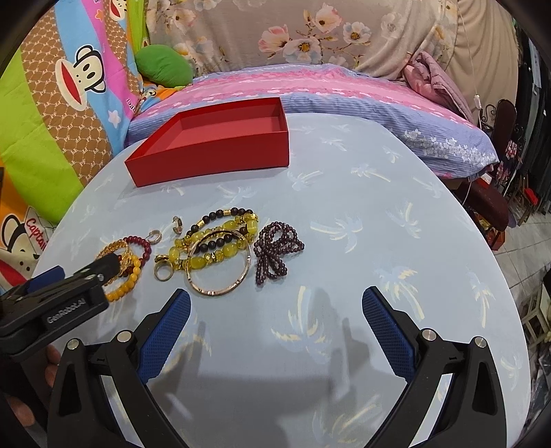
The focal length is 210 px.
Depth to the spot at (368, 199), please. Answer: 22.4 centimeters
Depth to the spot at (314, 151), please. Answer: 30.3 centimeters
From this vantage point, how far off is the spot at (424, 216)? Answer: 20.2 centimeters
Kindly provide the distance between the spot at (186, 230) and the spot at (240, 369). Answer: 14.7 centimeters
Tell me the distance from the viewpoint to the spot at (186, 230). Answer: 21.0 centimeters
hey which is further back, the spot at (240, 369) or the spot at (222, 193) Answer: The spot at (222, 193)
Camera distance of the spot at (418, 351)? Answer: 5.8 centimeters
